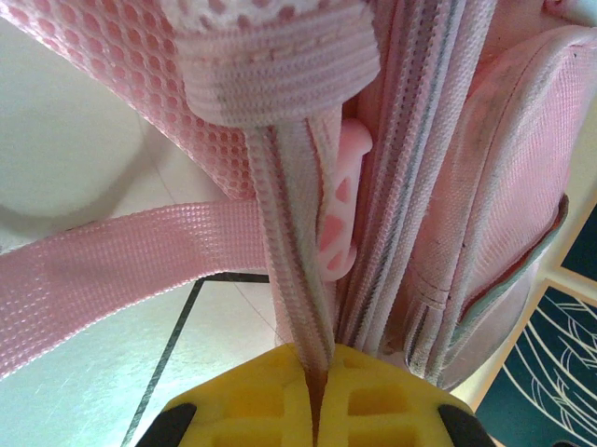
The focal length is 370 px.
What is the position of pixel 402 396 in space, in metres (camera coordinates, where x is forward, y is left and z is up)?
(0.066, -0.019, -0.031)

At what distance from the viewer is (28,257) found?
0.078m

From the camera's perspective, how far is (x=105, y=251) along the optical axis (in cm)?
8.5

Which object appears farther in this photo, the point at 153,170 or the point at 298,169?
the point at 153,170

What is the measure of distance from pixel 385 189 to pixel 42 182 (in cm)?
7.4

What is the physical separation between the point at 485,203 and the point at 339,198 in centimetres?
4.7

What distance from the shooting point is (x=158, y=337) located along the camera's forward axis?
0.127 m

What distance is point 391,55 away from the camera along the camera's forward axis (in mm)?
72

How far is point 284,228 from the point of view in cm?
6.7

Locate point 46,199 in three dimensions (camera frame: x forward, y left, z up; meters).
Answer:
(0.080, 0.055, 0.006)

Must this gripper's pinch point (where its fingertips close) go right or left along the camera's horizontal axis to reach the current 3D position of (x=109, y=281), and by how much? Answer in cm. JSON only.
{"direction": "left", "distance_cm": 4.6}

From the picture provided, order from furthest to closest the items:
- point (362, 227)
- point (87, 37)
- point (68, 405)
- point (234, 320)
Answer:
1. point (234, 320)
2. point (68, 405)
3. point (362, 227)
4. point (87, 37)

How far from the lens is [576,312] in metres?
0.665

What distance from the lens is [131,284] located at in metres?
0.090

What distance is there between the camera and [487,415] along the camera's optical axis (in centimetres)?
71.4

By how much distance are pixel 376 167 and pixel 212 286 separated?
0.269 feet

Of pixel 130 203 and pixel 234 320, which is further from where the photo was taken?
pixel 234 320

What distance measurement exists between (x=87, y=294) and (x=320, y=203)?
58 mm

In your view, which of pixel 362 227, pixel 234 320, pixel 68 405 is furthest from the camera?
pixel 234 320

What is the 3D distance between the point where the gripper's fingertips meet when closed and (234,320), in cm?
7.0

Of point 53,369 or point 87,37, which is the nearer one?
point 87,37

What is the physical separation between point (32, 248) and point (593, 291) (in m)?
0.834

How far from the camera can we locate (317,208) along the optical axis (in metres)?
0.071

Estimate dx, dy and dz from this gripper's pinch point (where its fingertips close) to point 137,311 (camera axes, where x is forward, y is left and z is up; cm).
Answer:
(2.1, 5.1, 0.7)

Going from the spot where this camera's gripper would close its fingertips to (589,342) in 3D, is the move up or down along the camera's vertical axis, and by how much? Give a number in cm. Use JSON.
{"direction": "down", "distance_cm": 17.3}

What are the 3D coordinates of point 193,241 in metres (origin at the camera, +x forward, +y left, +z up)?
(0.096, 0.027, -0.004)
